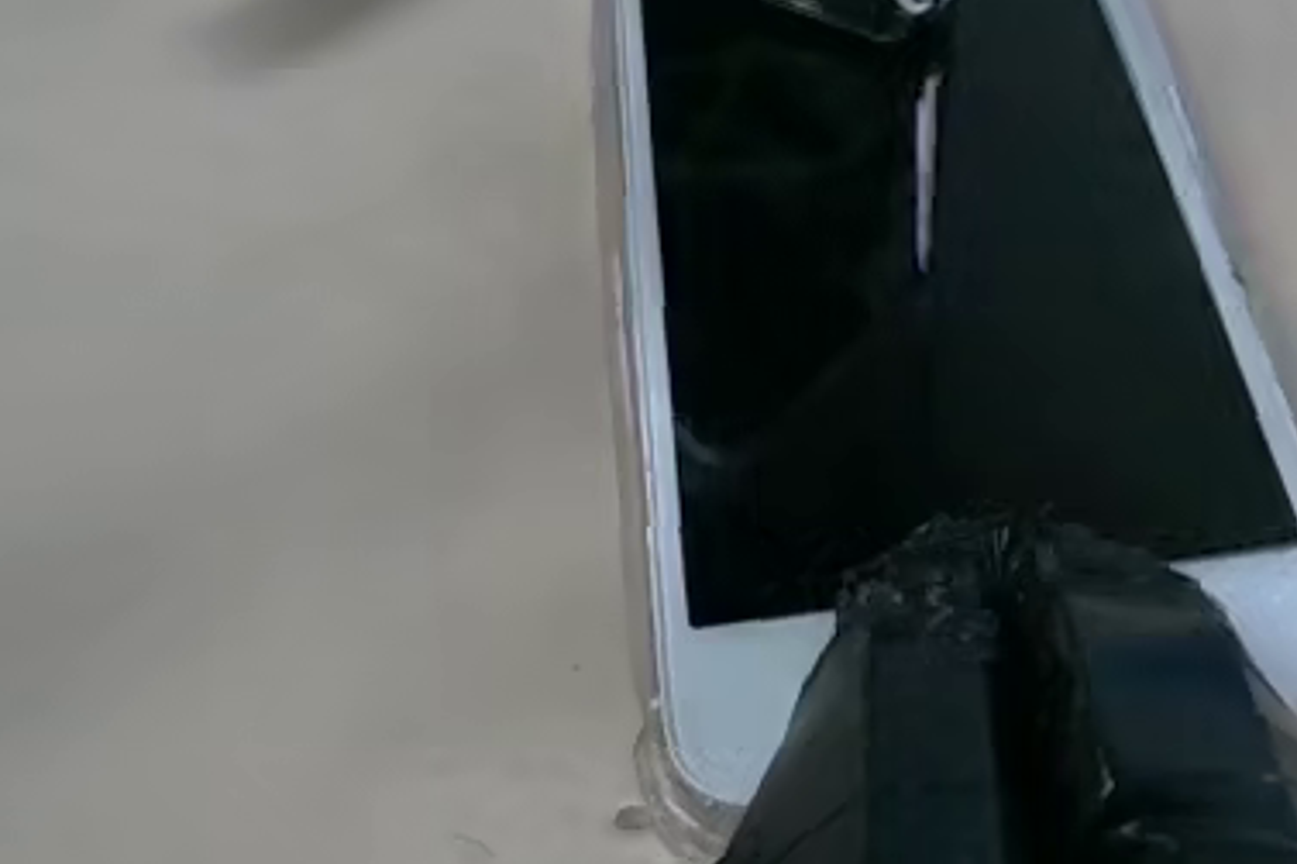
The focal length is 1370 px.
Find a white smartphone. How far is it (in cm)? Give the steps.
Position in the image: (1095, 177)
Edges: (621, 359), (1243, 290)
Apparent size = sqrt((1243 - 621)**2 + (359 - 290)**2) = 626 px
True size ~ 6.1 cm
Distance = focal length * true size / apparent size = 1370 * 6.1 / 626 = 13.3 cm
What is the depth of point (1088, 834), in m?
0.063
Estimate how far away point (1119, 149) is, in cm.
14.0
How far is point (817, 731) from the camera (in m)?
0.071
